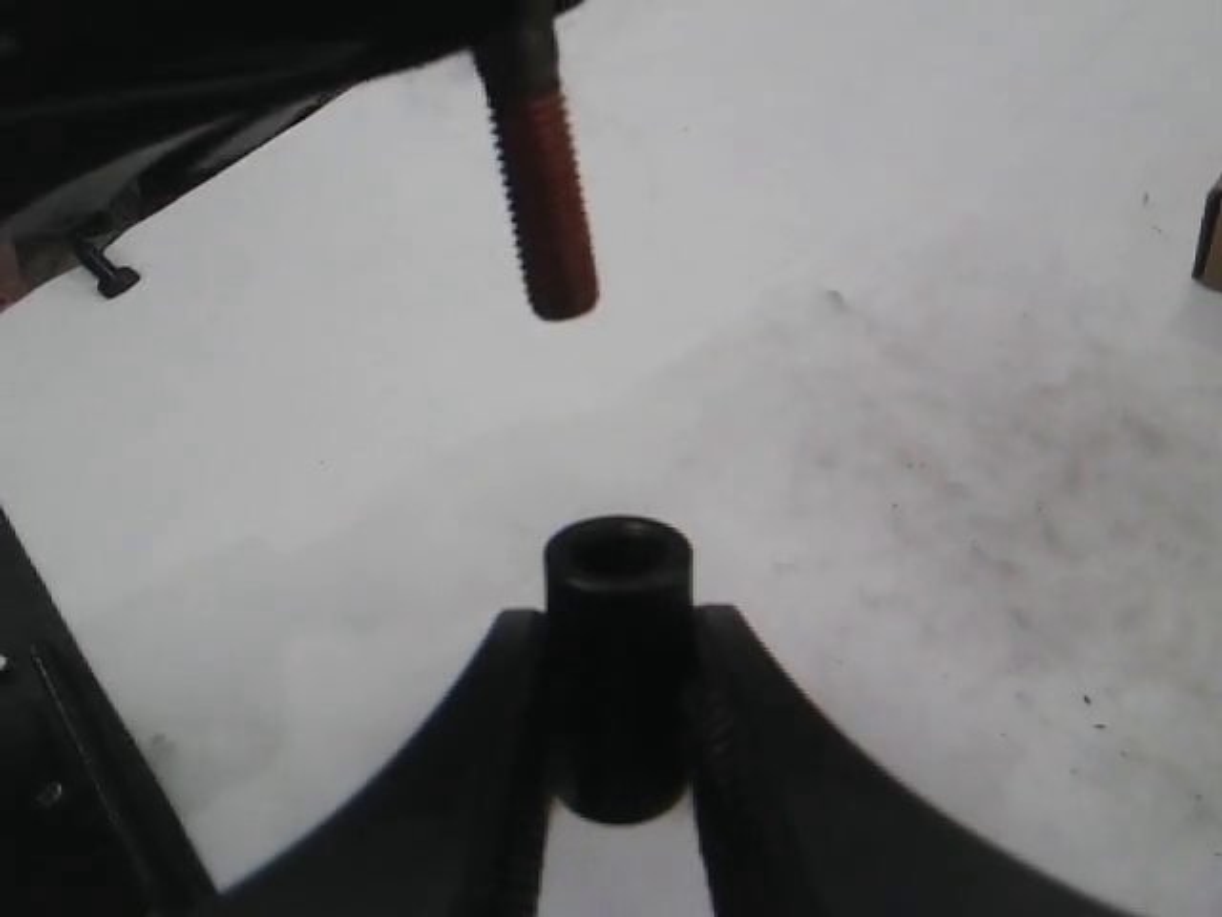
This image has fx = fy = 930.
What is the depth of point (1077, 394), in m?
0.331
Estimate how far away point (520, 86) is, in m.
0.100
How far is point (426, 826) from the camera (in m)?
0.071
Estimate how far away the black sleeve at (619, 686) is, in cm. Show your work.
Actual span ≈ 3.7 cm
Edges: (619, 516), (619, 824)
Span in the image = 824 − 516 = 308 px
Distance = focal length × actual span ÷ span in the image = 930 × 3.7 ÷ 308 = 11.2 cm
